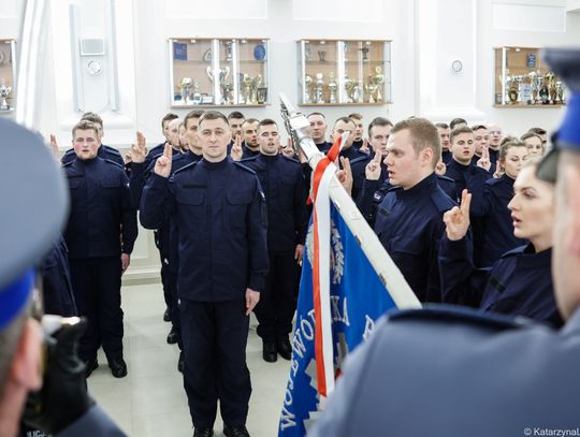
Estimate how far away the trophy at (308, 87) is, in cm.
757.0
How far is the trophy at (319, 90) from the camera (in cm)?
765.6
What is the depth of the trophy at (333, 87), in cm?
769.9
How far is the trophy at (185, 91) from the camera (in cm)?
714.1
